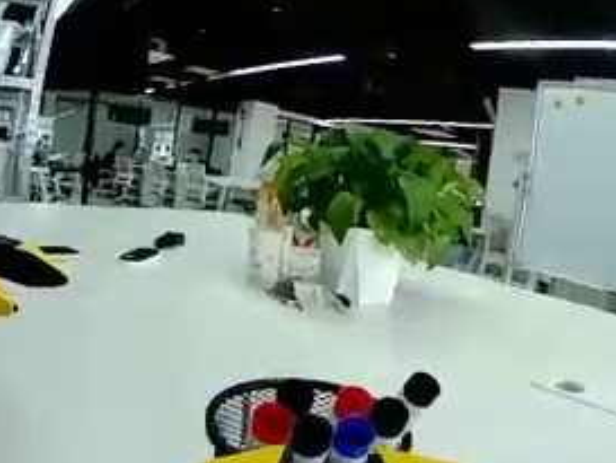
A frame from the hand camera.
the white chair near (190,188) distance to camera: 587.5 cm
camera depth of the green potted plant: 71.1 cm
